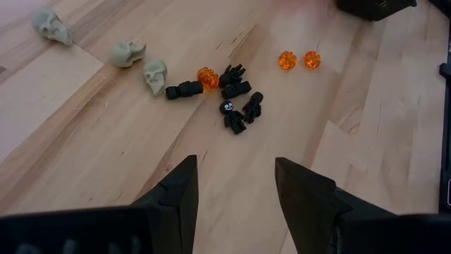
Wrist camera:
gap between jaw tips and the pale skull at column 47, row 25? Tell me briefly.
207mm, roughly.
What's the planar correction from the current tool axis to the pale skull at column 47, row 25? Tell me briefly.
Move 160mm left and 72mm up.
